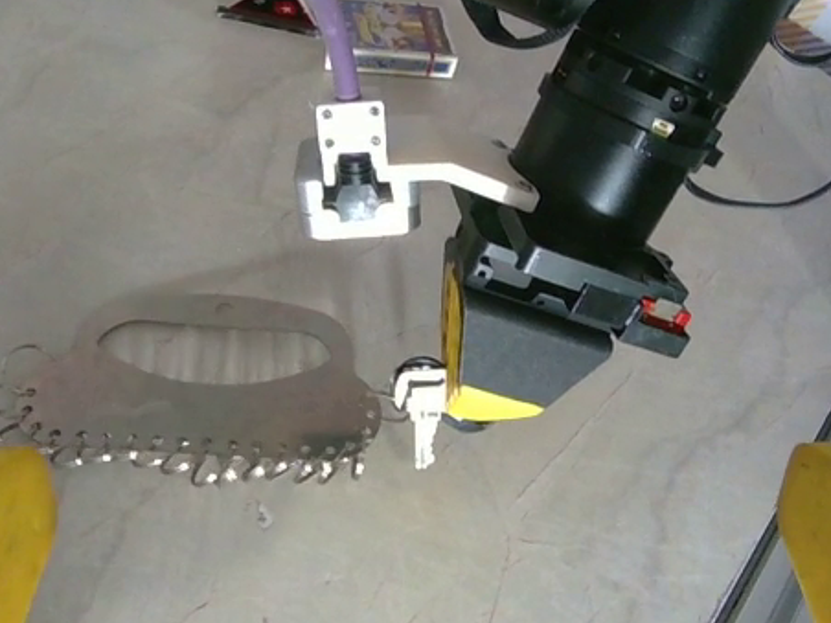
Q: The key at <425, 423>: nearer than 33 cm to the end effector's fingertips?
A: yes
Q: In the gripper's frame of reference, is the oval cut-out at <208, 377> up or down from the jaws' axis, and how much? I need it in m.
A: It's 0.138 m down in the gripper's frame.
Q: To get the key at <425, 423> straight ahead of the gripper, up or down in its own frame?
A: Move down.
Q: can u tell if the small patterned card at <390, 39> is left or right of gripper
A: Pretty sure it's left.
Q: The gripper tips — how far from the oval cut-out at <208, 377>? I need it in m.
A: Around 0.255 m, I'd say.
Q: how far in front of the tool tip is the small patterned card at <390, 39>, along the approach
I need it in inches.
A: It's 16.4 in.
